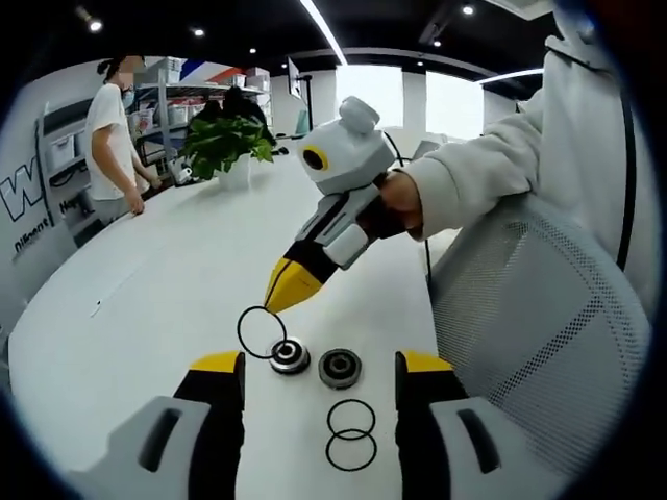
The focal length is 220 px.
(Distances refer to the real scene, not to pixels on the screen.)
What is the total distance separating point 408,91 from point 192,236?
18.673 ft

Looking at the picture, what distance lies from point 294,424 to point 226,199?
2.237 ft

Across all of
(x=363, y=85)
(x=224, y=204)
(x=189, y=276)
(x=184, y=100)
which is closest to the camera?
(x=189, y=276)

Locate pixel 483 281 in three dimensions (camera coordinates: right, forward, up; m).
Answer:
(0.191, 0.222, -0.034)

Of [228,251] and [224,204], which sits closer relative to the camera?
[228,251]

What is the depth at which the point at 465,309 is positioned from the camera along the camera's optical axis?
233mm

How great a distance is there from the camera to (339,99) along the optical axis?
429.8 cm

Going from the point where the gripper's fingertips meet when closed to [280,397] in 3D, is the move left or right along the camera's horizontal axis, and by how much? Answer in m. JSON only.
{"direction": "left", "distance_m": 0.050}

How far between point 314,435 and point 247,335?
142 millimetres

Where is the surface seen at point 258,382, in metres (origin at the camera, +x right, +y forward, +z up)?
(-0.072, 0.191, -0.133)

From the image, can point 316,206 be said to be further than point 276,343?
Yes

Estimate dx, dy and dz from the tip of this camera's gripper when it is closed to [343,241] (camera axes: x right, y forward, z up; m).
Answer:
(0.007, 0.047, 0.068)

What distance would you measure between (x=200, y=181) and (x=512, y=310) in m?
1.215

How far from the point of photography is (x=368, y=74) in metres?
3.879

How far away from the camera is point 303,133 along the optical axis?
1836mm

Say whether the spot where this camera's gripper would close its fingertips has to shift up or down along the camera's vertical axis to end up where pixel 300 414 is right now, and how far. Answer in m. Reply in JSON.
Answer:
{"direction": "down", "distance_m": 0.091}

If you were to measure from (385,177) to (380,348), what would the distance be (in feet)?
0.591

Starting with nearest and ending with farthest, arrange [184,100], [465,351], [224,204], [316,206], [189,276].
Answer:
1. [465,351]
2. [189,276]
3. [316,206]
4. [224,204]
5. [184,100]

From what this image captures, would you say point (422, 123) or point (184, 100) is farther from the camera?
point (422, 123)

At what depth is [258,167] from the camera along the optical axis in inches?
43.29

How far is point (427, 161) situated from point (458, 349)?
0.220m

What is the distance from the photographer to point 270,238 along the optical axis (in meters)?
0.433

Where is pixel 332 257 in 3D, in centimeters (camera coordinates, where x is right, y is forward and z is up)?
(0.3, 16.4, -0.3)

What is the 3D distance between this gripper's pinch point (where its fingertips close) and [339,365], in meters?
0.092

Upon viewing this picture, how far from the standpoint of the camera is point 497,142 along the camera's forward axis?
0.621ft

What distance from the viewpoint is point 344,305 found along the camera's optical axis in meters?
0.283

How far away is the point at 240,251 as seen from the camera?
1.302 feet
